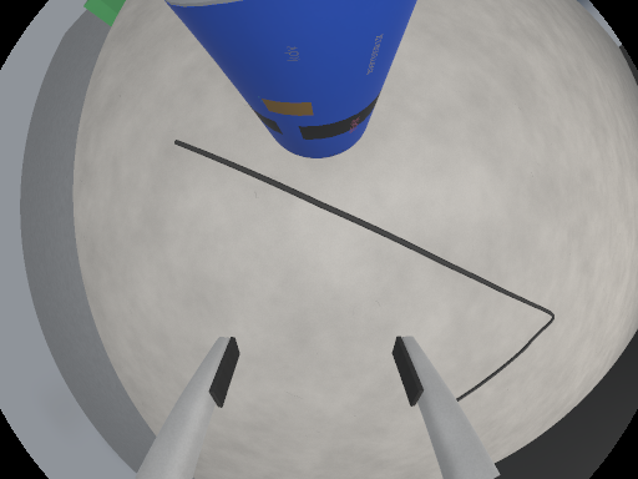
Operator: Does the can located at <303, 61> appear closer to the camera than the point at <317, 394> in this picture? Write 1 for yes and 0 for no.
Robot: 1
Operator: If you stretched a string from the point at <530, 323> straight to the can located at <303, 61>, how long would it be?
Robot: Roughly 26.2 cm
Operator: What's the z-distance of the point at <148, 56> from the camera?
Robot: Roughly 13.1 cm
